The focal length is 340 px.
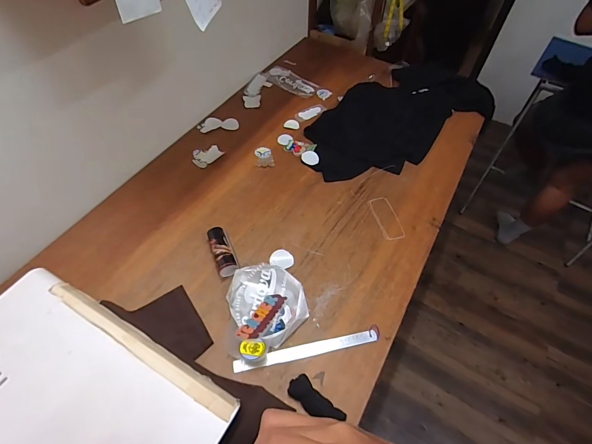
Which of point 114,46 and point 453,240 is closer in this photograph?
point 114,46

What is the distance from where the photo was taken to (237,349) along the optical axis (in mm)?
731

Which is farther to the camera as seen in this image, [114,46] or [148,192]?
[148,192]

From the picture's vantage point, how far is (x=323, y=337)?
80.3 cm

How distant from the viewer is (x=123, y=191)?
1.056 meters

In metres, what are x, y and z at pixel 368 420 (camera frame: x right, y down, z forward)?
(0.288, 0.795, 1.355)

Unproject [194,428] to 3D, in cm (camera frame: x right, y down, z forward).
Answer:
(-16.0, 32.8, 53.7)

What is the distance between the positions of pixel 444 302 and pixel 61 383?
5.175ft

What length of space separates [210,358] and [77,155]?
2.267ft

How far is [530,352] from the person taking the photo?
1.538 meters

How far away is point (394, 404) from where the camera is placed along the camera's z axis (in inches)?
55.59

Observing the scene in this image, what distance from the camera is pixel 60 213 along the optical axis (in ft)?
3.206

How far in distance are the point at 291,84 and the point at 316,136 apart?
13.49 inches

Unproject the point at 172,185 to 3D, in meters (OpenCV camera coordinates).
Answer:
(-0.382, -0.115, 1.050)

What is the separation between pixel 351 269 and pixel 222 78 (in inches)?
34.09

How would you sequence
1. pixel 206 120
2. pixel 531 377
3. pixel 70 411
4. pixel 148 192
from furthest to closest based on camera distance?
pixel 531 377, pixel 206 120, pixel 148 192, pixel 70 411

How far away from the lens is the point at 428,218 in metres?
0.998

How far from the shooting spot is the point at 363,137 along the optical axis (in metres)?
1.222

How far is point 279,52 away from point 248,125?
0.553 m

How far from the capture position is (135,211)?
1001 mm

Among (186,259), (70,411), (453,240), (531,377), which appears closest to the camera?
(70,411)

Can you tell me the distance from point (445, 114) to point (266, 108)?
681mm

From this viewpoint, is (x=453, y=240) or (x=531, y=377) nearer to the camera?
(x=531, y=377)
